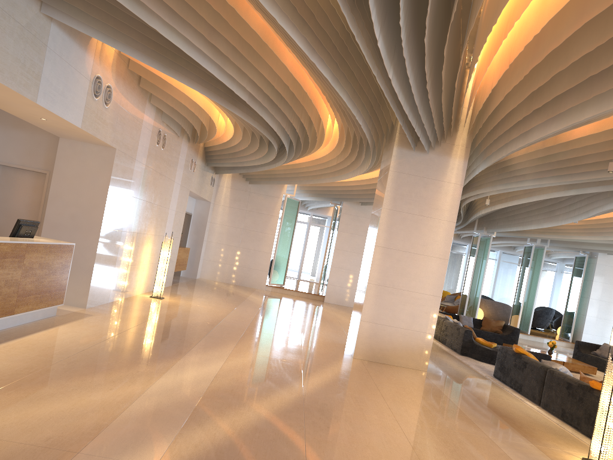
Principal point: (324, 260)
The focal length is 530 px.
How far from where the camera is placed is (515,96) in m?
6.48

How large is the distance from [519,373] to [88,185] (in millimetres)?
7462

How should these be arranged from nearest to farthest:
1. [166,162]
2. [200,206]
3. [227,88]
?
[227,88] → [166,162] → [200,206]

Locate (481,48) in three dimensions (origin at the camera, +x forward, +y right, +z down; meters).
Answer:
(5.52, 1.62, -2.20)

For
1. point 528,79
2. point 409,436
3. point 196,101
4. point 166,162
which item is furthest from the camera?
point 166,162

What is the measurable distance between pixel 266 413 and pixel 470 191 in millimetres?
8506

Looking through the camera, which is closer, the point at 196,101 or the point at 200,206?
the point at 196,101

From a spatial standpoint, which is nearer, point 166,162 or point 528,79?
point 528,79

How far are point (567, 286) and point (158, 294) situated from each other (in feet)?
68.0

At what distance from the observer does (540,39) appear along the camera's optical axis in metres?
5.35

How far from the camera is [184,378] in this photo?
5.58m

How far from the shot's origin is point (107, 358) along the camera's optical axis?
19.0 feet

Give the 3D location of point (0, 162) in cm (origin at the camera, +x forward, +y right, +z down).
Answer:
(856, -522, -159)

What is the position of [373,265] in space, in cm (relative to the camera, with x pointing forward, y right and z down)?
(868, 80, 7)

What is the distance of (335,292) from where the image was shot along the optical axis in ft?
60.0

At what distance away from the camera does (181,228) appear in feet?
46.3

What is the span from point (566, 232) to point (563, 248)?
153 inches

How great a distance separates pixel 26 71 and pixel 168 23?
1.60m

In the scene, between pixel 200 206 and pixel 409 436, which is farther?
pixel 200 206

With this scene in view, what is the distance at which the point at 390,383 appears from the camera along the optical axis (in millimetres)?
7293

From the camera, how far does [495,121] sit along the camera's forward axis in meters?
7.26

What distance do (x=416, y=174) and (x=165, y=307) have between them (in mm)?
5337

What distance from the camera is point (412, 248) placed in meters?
8.71
